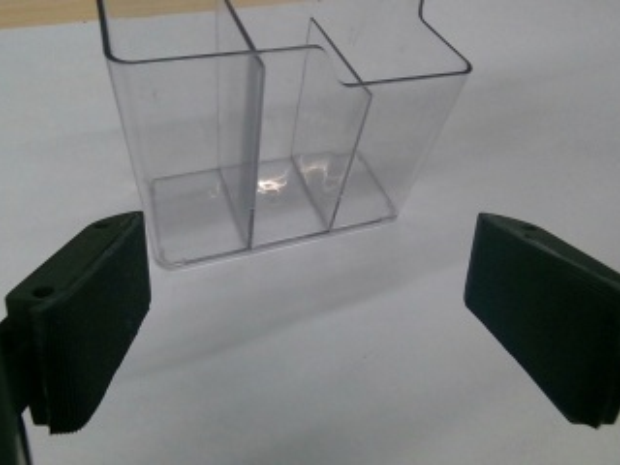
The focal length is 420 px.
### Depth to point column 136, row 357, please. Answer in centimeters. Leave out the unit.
16.0

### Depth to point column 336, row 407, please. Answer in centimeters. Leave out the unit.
16.1

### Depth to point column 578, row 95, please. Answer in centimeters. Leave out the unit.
32.9

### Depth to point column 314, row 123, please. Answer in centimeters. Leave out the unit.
15.0

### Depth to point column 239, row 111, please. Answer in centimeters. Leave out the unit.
13.4

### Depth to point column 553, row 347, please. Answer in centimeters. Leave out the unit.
8.3

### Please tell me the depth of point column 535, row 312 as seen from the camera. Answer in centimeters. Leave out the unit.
8.7

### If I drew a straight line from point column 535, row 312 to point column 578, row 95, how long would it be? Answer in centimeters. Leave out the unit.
31.1

